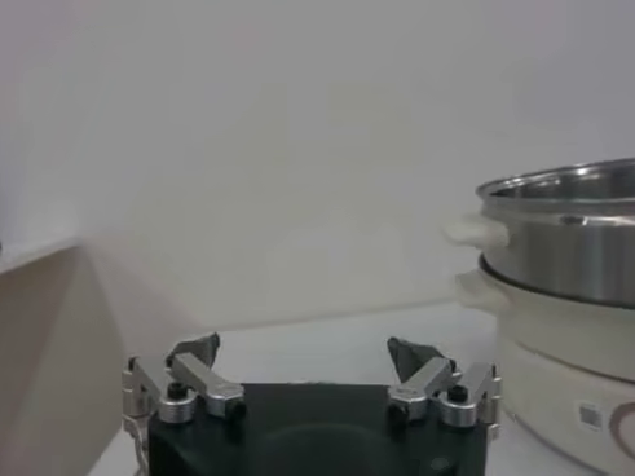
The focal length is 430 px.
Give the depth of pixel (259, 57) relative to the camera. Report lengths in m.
0.680 metres

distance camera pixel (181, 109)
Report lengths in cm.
69.3 centimetres

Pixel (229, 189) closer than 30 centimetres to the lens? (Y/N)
N

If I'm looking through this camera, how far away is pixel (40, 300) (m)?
0.754 metres

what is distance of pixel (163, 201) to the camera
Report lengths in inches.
28.3 inches

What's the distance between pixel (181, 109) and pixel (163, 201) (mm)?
157 millimetres

